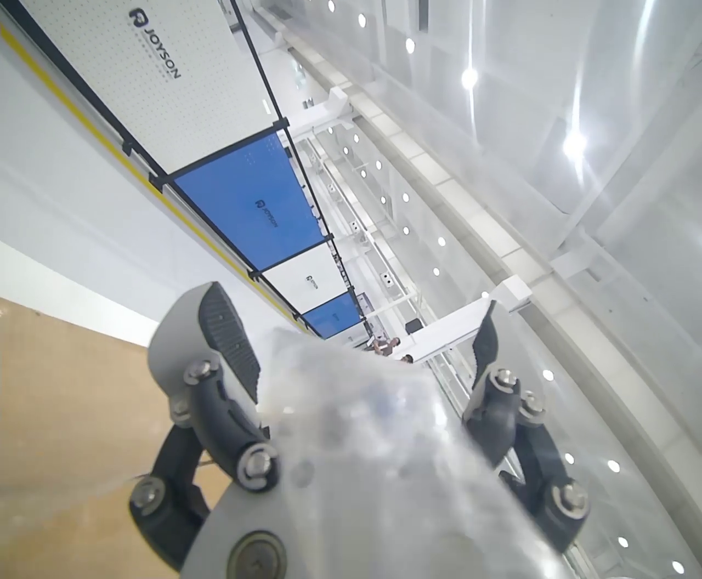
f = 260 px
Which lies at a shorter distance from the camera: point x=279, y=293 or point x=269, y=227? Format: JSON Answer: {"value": "point x=269, y=227"}
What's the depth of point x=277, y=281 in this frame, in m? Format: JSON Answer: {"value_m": 3.45}
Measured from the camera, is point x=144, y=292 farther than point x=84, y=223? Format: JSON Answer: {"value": true}
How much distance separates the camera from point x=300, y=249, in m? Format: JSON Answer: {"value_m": 3.20}
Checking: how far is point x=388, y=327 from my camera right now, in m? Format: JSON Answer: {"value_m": 6.44}
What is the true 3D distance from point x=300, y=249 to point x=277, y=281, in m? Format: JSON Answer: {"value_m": 0.58}
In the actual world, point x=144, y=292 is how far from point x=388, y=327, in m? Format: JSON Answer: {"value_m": 5.48}
